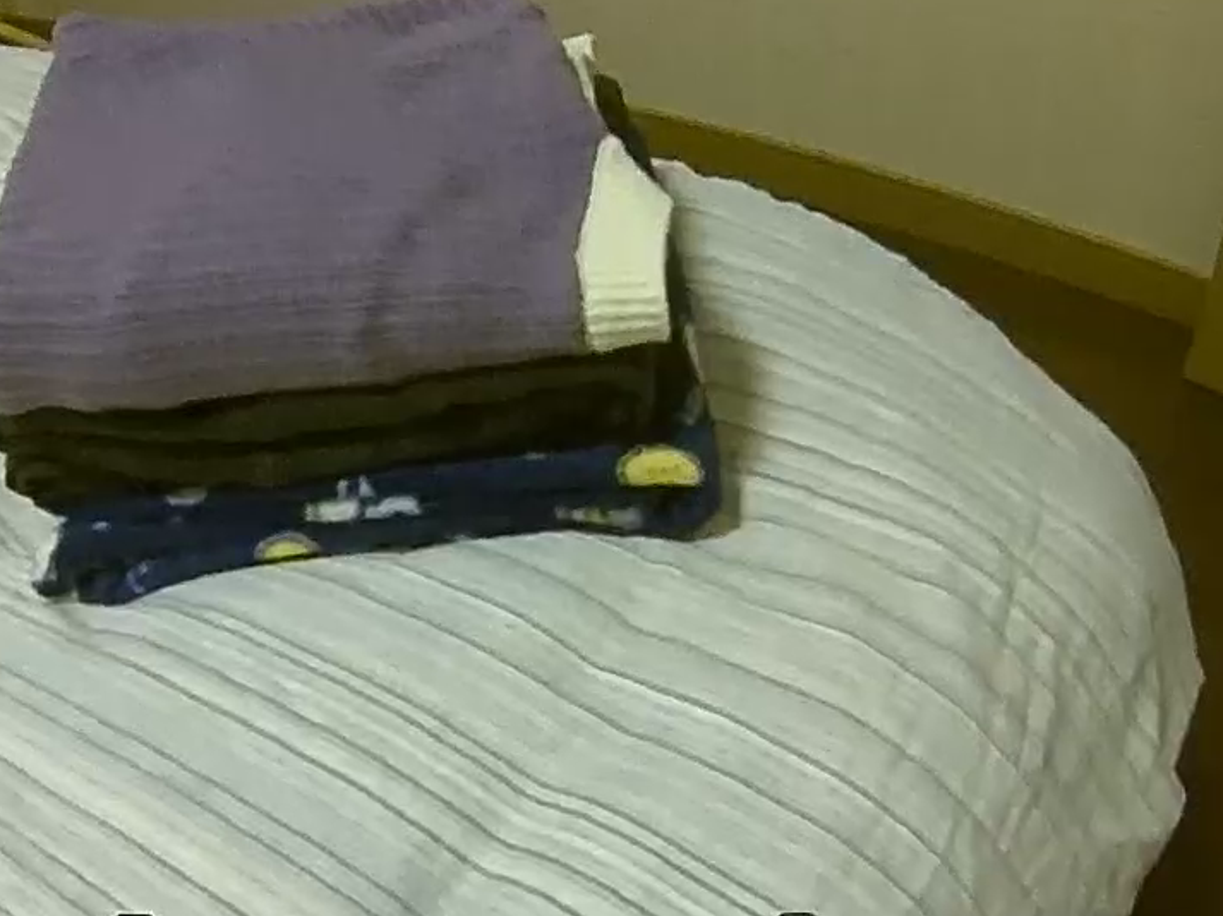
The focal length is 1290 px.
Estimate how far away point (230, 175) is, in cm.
49.2
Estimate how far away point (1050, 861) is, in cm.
45.0
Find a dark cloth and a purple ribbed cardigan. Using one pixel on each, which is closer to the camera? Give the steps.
Dark cloth: at (115, 551), depth ≈ 55.6 cm
Purple ribbed cardigan: at (354, 196), depth ≈ 47.8 cm
Comparison: 47.8 < 55.6
Answer: purple ribbed cardigan
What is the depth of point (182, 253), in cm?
47.0
